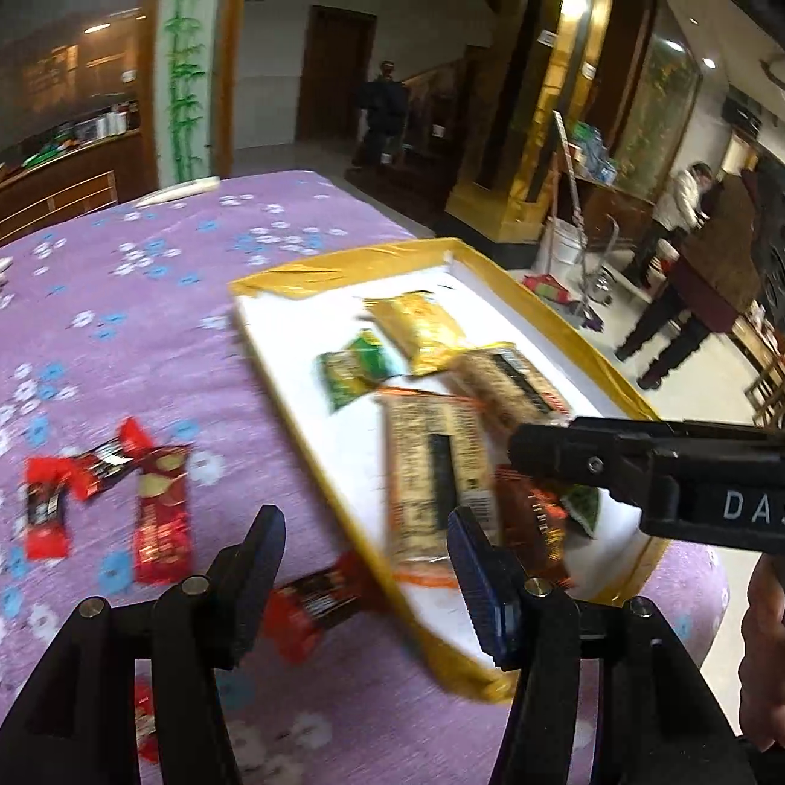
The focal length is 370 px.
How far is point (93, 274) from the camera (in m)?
0.324
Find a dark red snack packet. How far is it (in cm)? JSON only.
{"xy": [160, 538], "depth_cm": 17.0}
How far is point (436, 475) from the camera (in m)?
0.200
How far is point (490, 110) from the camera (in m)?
1.431
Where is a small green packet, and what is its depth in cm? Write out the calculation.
Pixel: (358, 369)
Endpoints: (324, 384), (384, 350)
Size in pixels = sqrt((384 - 324)^2 + (384 - 350)^2) = 69 px
Actual size ≈ 4.5 cm
Depth = focal length * actual size / size in pixels = 370 * 4.5 / 69 = 24.1 cm
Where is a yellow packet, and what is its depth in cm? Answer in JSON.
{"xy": [426, 333], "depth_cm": 26.2}
